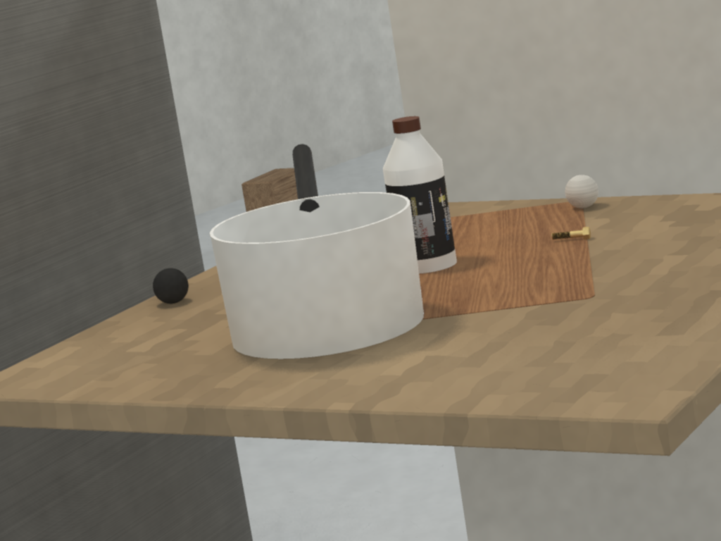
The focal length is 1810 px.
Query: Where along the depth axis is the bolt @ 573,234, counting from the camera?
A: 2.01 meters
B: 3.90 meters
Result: A: 2.01 meters
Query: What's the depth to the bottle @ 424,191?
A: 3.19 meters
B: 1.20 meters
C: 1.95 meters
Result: C: 1.95 meters
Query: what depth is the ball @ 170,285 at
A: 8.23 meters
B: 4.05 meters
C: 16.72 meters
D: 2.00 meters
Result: D: 2.00 meters
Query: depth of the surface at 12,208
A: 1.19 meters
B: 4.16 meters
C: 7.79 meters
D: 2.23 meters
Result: D: 2.23 meters
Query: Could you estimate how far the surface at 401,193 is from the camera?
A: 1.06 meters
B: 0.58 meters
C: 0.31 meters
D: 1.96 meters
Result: D: 1.96 meters
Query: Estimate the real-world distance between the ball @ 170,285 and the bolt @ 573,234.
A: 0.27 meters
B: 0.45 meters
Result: B: 0.45 meters
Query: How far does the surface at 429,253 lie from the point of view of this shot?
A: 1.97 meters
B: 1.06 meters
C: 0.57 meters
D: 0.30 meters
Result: A: 1.97 meters
